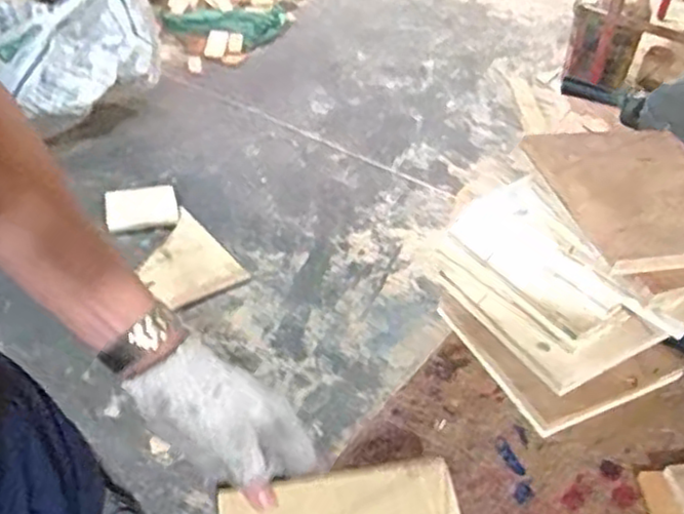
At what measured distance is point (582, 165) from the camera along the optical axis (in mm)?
626

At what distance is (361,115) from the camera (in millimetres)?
2411

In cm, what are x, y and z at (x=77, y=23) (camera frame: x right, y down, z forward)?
(-75.1, -66.5, 210.9)

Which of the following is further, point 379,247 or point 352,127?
point 352,127

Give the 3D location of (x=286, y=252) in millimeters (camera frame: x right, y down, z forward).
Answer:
(-143, -11, 1897)

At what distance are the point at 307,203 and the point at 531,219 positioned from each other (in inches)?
55.85

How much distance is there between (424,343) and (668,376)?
1.034 metres

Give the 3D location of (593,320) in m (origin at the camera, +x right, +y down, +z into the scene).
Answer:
(0.215, 0.054, 0.603)

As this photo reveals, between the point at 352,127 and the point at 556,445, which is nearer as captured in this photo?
the point at 556,445

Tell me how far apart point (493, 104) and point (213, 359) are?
7.083 ft

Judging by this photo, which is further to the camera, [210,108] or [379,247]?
[210,108]

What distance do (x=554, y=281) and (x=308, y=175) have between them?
5.162 ft

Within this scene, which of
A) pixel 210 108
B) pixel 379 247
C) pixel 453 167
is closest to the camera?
pixel 379 247

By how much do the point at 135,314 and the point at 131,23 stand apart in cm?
194.3

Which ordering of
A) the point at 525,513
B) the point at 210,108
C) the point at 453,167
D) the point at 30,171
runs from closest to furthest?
1. the point at 30,171
2. the point at 525,513
3. the point at 453,167
4. the point at 210,108

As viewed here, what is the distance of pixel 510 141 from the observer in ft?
7.546

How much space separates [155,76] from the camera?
2.356 m

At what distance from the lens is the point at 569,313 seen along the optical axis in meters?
0.607

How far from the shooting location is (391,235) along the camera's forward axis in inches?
77.51

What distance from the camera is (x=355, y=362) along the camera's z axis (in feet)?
5.288

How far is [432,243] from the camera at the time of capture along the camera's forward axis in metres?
1.940

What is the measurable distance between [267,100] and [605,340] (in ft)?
6.564

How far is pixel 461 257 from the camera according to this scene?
0.687 meters
